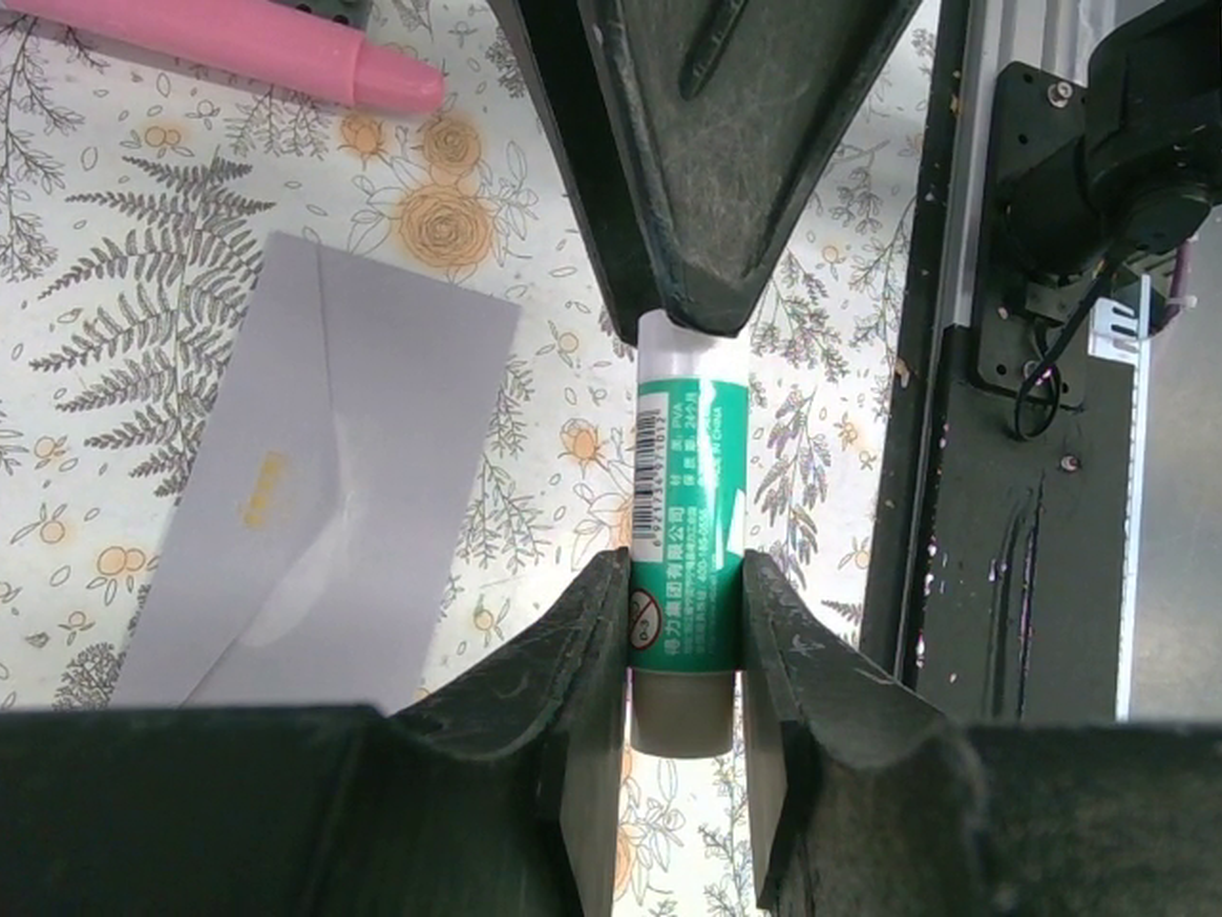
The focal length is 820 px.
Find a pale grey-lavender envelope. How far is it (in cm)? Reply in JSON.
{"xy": [323, 480], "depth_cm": 34.7}
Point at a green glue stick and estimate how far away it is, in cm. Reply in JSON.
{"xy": [686, 518], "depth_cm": 13.2}
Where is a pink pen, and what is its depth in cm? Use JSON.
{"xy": [249, 39], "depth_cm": 34.0}
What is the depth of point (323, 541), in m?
0.343
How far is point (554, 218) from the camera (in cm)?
39.4
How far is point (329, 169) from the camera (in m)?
0.368
